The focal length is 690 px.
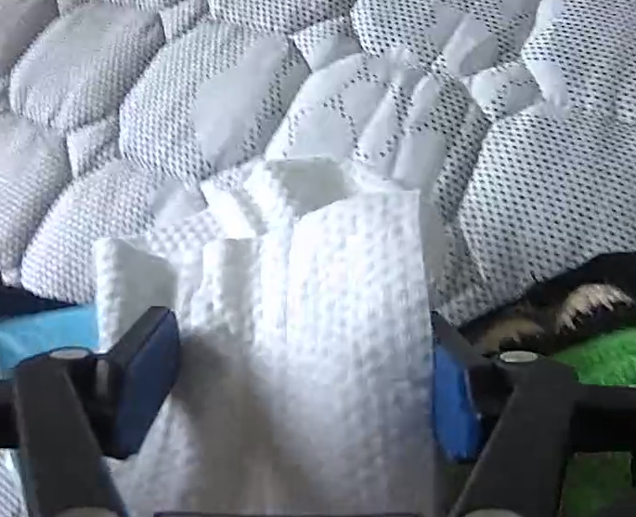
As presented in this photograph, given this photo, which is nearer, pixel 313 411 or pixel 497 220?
pixel 313 411

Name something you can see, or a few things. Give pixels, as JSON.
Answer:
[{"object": "white towel", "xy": [315, 328]}]

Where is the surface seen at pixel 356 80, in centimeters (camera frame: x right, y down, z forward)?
(1.4, -6.5, 24.7)

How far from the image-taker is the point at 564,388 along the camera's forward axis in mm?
89

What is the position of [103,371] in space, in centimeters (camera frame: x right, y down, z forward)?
(-3.3, 1.8, 10.3)

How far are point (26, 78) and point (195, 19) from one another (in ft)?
0.271

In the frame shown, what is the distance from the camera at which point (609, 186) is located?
0.687ft

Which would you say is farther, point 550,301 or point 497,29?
point 497,29

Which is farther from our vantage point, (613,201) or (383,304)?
(613,201)

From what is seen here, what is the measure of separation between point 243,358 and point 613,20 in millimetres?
195

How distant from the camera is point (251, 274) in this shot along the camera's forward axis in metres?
0.150

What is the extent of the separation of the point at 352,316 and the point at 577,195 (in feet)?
0.380

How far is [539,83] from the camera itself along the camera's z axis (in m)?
0.235

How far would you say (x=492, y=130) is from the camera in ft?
0.753

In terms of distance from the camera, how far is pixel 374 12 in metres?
0.263

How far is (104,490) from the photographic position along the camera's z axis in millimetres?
66

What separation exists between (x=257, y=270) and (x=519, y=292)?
0.093m

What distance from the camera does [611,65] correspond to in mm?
229
